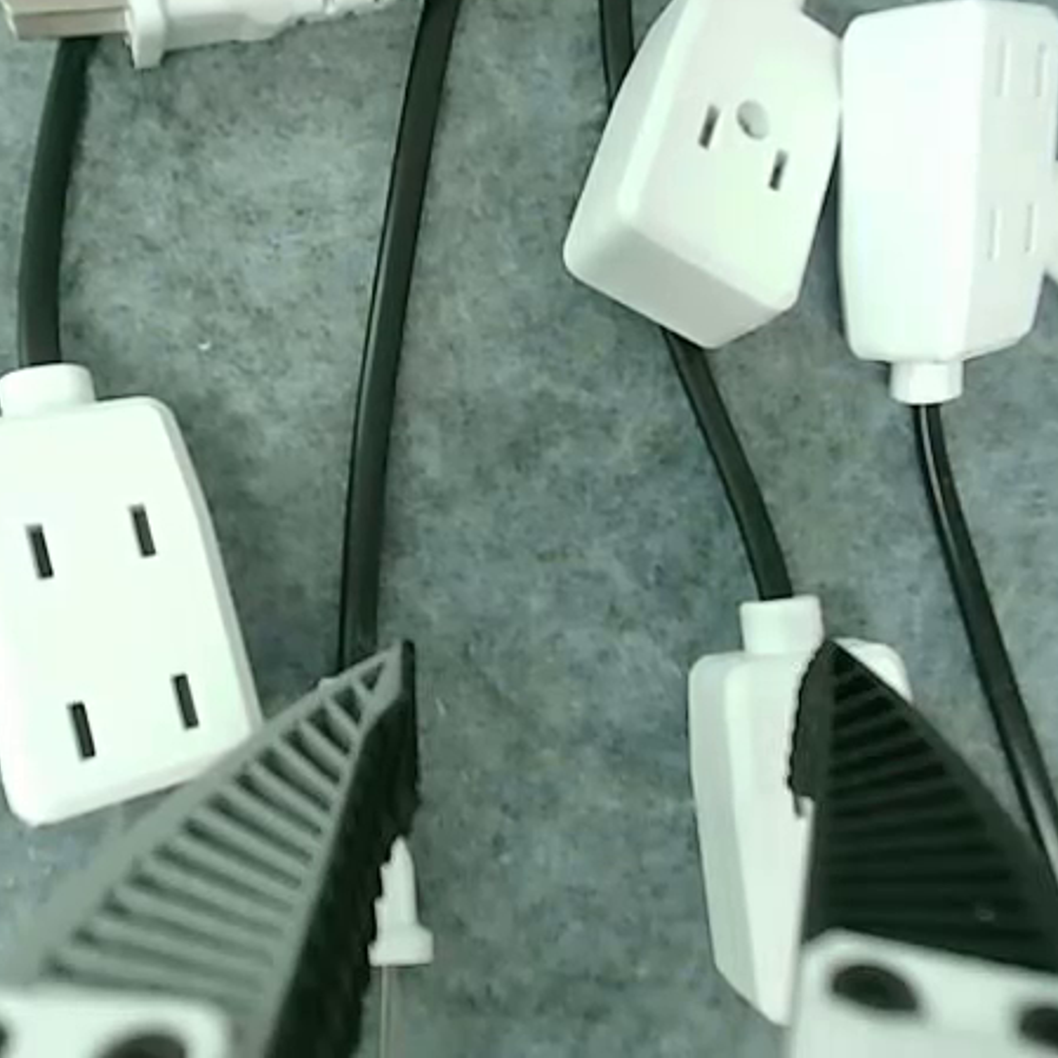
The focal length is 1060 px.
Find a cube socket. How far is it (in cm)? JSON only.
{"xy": [717, 151], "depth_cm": 14.8}
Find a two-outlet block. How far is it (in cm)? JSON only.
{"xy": [93, 599], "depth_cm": 12.9}
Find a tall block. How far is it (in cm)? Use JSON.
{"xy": [953, 151], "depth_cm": 15.1}
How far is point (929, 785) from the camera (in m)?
0.102
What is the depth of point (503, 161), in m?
0.170
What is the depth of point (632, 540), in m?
0.168
